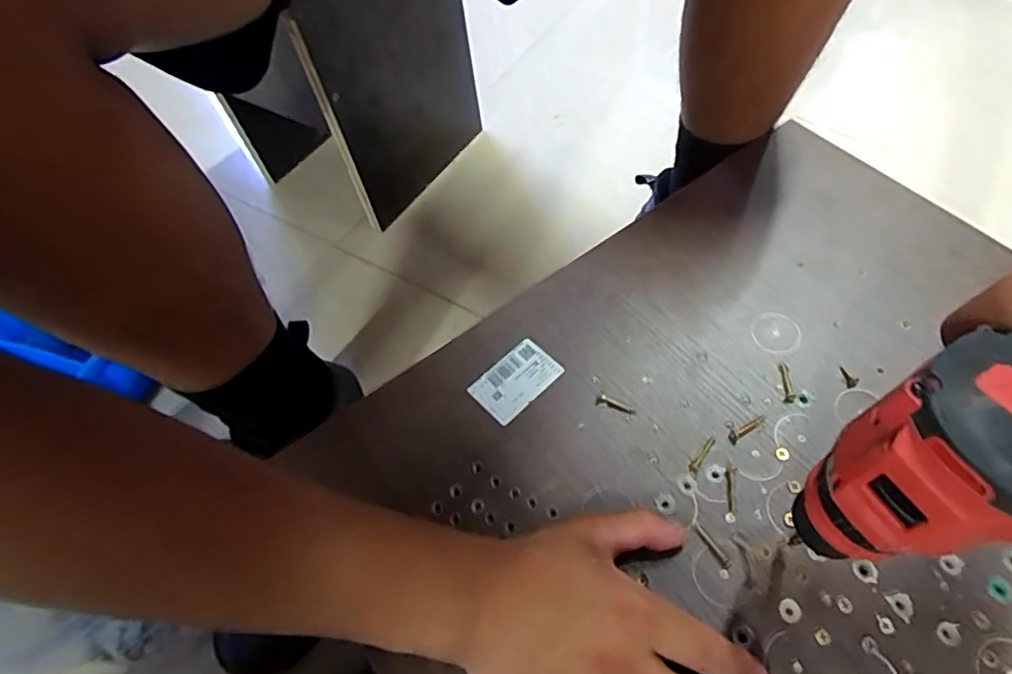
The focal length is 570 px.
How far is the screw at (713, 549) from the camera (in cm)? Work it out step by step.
Opposite edges: (695, 522), (728, 569)
True span ~ 3.4 cm
Span in pixels = sqrt((728 - 695)**2 + (569 - 522)**2) = 57 px
Depth = focal length * true span / span in pixels = 570 * 3.4 / 57 = 34.0 cm
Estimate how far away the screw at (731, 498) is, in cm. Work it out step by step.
Opposite edges: (729, 467), (731, 522)
True span ~ 3.4 cm
Span in pixels = sqrt((731 - 729)**2 + (522 - 467)**2) = 55 px
Depth = focal length * true span / span in pixels = 570 * 3.4 / 55 = 35.2 cm
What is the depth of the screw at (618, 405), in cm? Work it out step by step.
Opposite edges: (595, 399), (636, 413)
True span ~ 3.0 cm
Span in pixels = sqrt((636 - 595)**2 + (413 - 399)**2) = 43 px
Depth = focal length * true span / span in pixels = 570 * 3.0 / 43 = 39.8 cm
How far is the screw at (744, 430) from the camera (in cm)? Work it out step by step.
Opposite edges: (729, 440), (763, 416)
True span ~ 2.9 cm
Span in pixels = sqrt((763 - 729)**2 + (440 - 416)**2) = 42 px
Depth = focal length * true span / span in pixels = 570 * 2.9 / 42 = 39.4 cm
